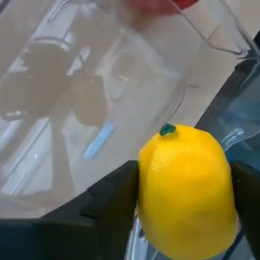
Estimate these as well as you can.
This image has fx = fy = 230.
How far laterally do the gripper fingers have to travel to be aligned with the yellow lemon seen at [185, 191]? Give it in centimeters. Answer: Left 0.3 cm.
